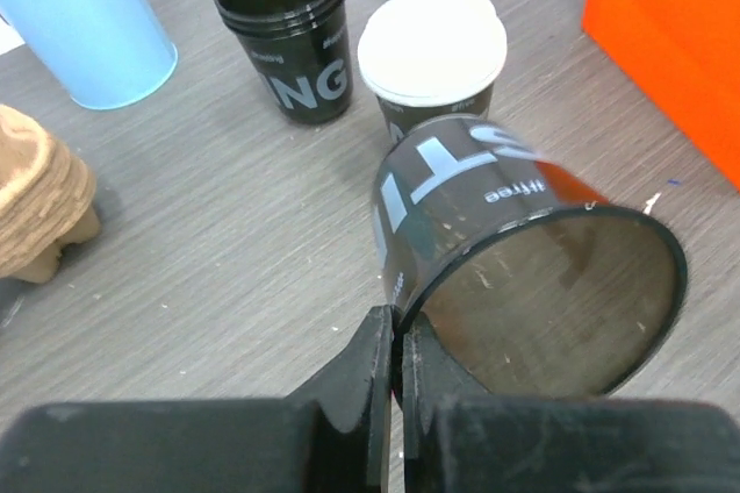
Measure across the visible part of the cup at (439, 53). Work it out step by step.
Real span ~ 8.5 cm
Edges: (361, 76), (505, 35)
Span in pixels = sqrt((505 - 361)**2 + (76 - 35)**2) = 150 px
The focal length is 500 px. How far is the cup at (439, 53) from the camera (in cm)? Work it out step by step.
Distance = focal length * real span / span in pixels = 500 * 8.5 / 150 = 28.3 cm
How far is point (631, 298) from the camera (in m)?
0.156
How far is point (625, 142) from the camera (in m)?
0.355
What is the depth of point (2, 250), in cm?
30.4
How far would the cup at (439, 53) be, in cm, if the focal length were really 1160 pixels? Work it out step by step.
Distance = focal length * real span / span in pixels = 1160 * 8.5 / 150 = 65.7 cm
